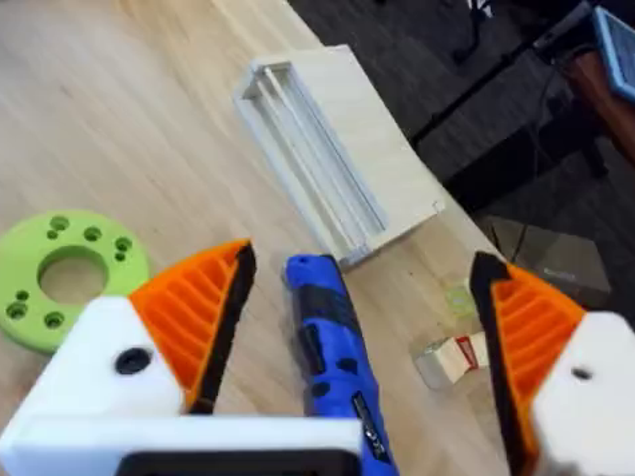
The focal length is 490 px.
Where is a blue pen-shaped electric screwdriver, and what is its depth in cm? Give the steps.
Location: (344, 388)
Edge pixels: (311, 376), (367, 363)
Apparent span = sqrt((367 - 311)^2 + (376 - 363)^2) = 57 px
Physical span: about 4.1 cm
Distance from the camera = focal length * physical span / apparent span = 490 * 4.1 / 57 = 35.2 cm
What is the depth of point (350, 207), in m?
0.408
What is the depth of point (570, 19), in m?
2.726
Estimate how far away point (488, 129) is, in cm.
230.5
